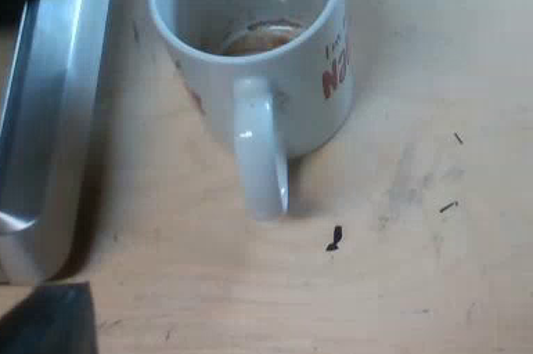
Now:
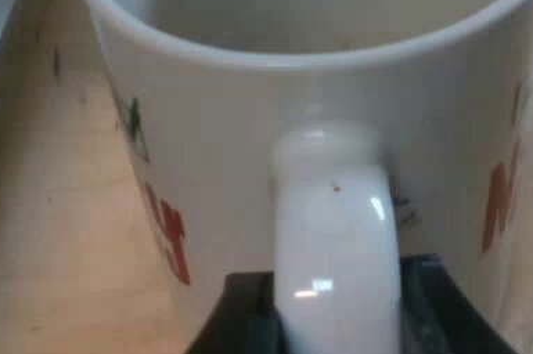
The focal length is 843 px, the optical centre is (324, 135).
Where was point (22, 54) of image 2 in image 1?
[114, 27]
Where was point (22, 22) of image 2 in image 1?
[111, 4]
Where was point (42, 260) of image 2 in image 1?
[144, 158]
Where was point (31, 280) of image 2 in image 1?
[140, 169]
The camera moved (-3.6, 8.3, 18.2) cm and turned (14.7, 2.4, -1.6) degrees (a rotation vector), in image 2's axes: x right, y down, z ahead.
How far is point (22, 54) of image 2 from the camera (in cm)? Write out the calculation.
In image 1: (114, 27)
Lens distortion: small
Without the rotation = (114, 27) rotated by (-14.7, -2.4, 1.6) degrees = (76, 238)
Parallax in y = 238 - 54 = 184 px
Pixels from centre = 238 - 135 = 103 px
Depth = (focal length * move down - pixels from centre * move ahead) / parallax = (843 * 8.3 - 103 * 18.2) / 184 = (6996.9 - 1874.6) / 184 = 5122.3 / 184 = 27.8 cm
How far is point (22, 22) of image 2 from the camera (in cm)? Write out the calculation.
In image 1: (111, 4)
Lens distortion: small
Without the rotation = (111, 4) rotated by (-14.7, -2.4, 1.6) degrees = (75, 215)
Parallax in y = 215 - 22 = 193 px
Pixels from centre = 215 - 135 = 80 px
Depth = (focal length * move down - pixels from centre * move ahead) / parallax = (843 * 8.3 - 80 * 18.2) / 193 = (6996.9 - 1456) / 193 = 5540.9 / 193 = 28.7 cm
